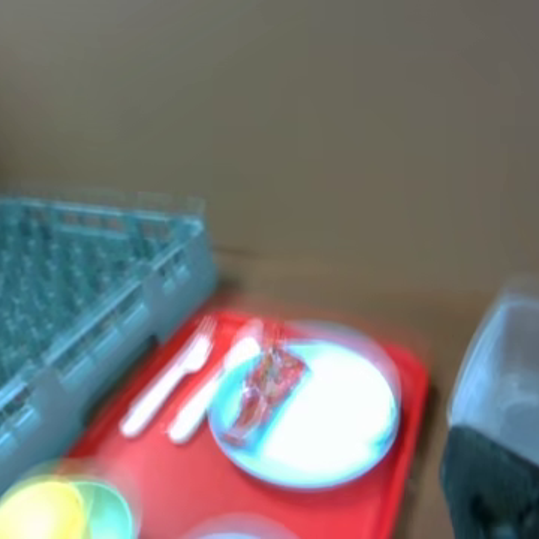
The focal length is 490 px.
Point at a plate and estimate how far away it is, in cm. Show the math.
Pixel: (327, 436)
Endpoints: (208, 414), (397, 414)
Apparent span = 397 - 208 = 189 px
Physical span ~ 18.4 cm
Depth = focal length * physical span / apparent span = 490 * 18.4 / 189 = 47.7 cm
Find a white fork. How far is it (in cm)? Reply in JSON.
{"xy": [187, 364], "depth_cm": 58.2}
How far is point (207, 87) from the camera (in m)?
0.678
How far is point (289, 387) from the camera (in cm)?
52.5
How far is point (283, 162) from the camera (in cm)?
67.8
